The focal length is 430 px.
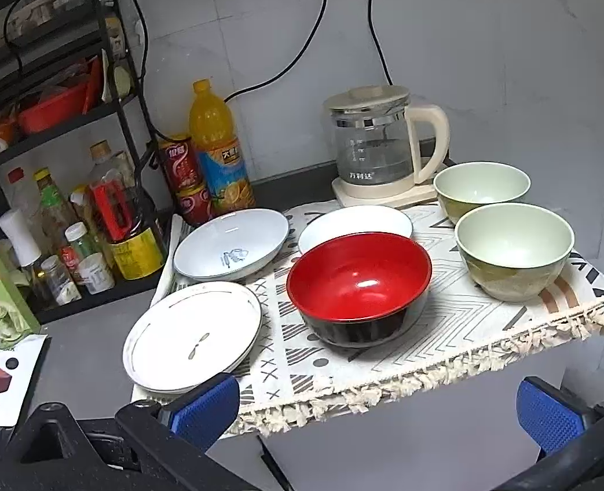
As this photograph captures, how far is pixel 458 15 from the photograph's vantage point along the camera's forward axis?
2.484ft

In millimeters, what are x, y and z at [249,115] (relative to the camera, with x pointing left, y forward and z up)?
(108, 812, 252)

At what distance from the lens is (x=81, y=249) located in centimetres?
69.5

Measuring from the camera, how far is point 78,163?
774 millimetres

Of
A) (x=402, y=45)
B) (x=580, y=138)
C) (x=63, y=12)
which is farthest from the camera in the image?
(x=580, y=138)

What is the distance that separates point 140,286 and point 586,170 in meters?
1.125

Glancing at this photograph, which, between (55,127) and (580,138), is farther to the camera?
(580,138)

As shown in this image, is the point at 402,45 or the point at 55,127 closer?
the point at 55,127

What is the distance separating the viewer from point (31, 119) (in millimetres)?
576

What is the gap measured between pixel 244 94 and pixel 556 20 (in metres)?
0.722

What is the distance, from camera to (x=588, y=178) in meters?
1.000

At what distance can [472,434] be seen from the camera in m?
0.610

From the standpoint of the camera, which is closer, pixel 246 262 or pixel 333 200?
pixel 246 262

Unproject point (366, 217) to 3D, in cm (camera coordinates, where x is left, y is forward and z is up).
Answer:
(-10.4, 69.3, 4.5)

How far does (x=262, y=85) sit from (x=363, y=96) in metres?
0.195

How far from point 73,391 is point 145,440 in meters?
0.584

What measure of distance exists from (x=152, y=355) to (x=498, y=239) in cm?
49.1

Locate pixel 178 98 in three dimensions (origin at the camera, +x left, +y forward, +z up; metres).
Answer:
(0.243, 0.770, 0.280)

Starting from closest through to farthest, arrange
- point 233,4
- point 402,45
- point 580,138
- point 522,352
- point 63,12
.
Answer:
point 522,352
point 63,12
point 233,4
point 402,45
point 580,138

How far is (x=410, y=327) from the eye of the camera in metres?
0.488

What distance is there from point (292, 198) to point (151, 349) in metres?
0.421

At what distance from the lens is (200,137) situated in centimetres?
73.5

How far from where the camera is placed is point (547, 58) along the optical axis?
2.686 ft
